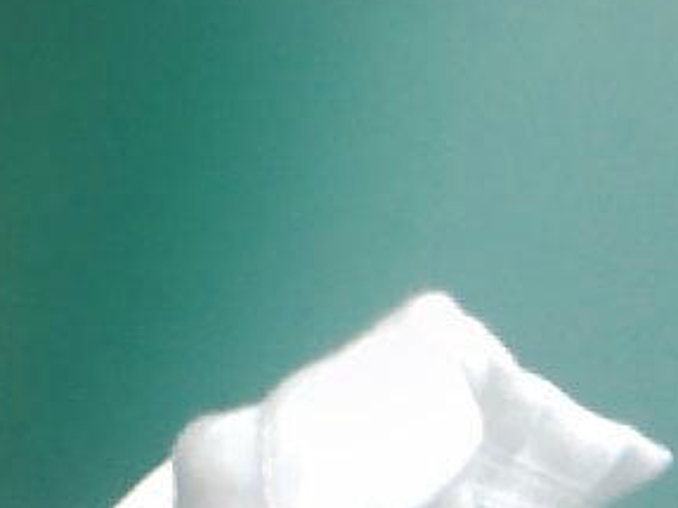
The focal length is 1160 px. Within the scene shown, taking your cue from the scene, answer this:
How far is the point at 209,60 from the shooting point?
60.5 centimetres

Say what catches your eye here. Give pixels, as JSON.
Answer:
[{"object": "T-shirt", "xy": [386, 424]}]

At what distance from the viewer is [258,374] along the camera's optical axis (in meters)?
0.499

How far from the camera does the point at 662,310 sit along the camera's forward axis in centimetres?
51.3

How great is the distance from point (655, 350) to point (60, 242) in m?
0.272

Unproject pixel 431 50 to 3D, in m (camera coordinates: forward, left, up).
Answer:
(0.606, -0.048, 0.106)

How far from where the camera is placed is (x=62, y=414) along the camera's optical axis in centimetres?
49.0

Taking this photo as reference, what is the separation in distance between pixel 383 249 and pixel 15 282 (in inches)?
6.65

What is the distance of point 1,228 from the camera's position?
0.546m

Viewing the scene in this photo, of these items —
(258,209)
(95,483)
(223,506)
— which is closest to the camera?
(223,506)

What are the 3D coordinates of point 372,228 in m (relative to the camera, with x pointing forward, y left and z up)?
(0.542, -0.015, 0.012)

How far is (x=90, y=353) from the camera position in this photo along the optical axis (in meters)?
0.506

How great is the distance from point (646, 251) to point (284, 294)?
164 mm

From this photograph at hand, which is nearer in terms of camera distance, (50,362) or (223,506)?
(223,506)

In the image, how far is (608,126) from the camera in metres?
0.573

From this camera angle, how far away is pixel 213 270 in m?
0.530

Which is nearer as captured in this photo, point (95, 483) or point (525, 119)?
point (95, 483)

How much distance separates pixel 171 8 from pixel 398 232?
19.1cm
